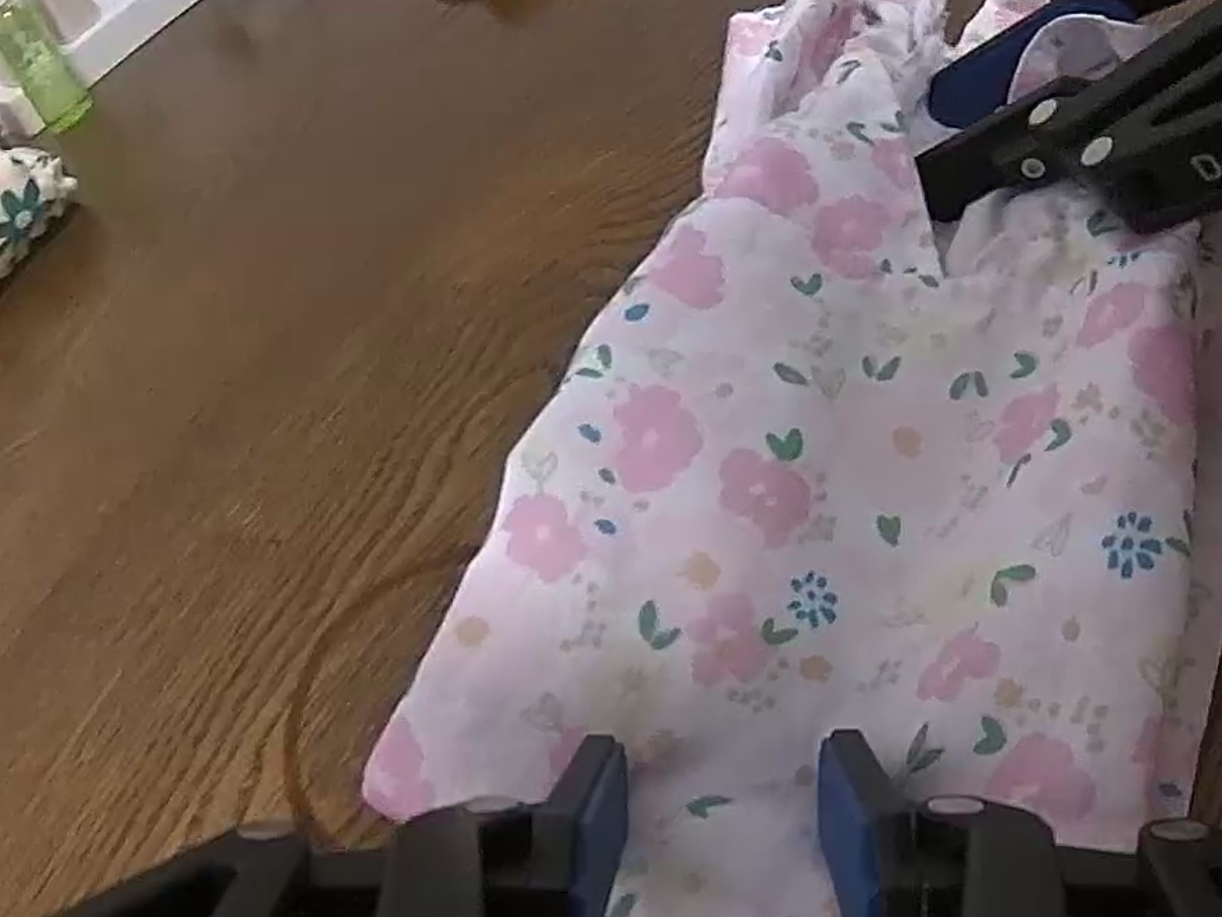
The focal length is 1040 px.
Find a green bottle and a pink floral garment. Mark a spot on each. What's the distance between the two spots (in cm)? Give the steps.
Green bottle: pixel (17, 25), depth ≈ 43.1 cm
Pink floral garment: pixel (828, 477), depth ≈ 18.2 cm
Offset in the image plane ≈ 49.5 cm
Depth offset = 43.1 − 18.2 = 24.9 cm
Total distance = √(offset in the image plane² + depth offset²) = √(49.5² + 24.9²) = 55.4 cm
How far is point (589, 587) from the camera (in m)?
0.172
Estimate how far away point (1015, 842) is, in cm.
9.1
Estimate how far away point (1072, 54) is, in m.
0.207
